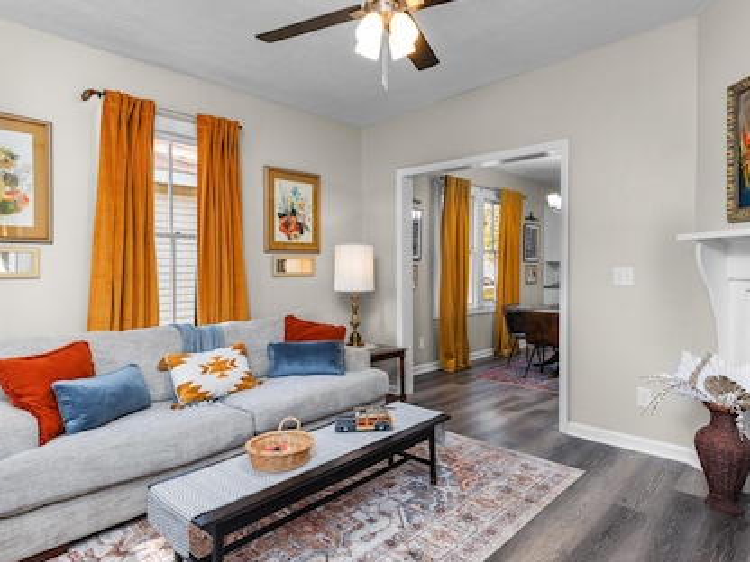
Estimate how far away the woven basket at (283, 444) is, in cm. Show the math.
Edge pixels: (252, 468), (310, 433)
True size ≈ 28.7 cm
Size in the image = √((310 - 252)² + (468 - 433)²) = 68 px
Focal length ≈ 470 px
Depth = focal length × true size / size in the image = 470 × 28.7 / 68 = 198.4 cm
